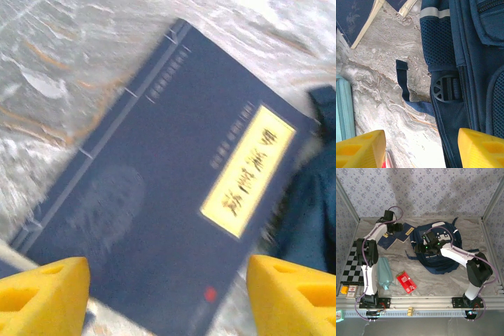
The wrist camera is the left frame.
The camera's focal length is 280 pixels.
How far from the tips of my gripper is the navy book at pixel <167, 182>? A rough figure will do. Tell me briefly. About 10 cm straight-line.
